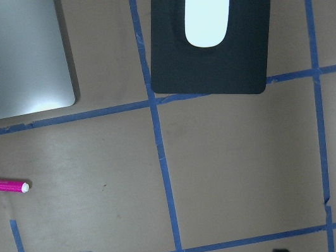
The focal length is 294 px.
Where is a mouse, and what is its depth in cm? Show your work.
Position in the image: (208, 22)
Endpoints: (184, 23), (227, 23)
Size in pixels = 227 - 184 = 43 px
Physical size: about 5.8 cm
Distance from the camera = focal length * physical size / size in pixels = 294 * 5.8 / 43 = 39.7 cm
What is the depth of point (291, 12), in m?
0.404
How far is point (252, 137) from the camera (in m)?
0.432
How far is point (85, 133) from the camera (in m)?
0.430
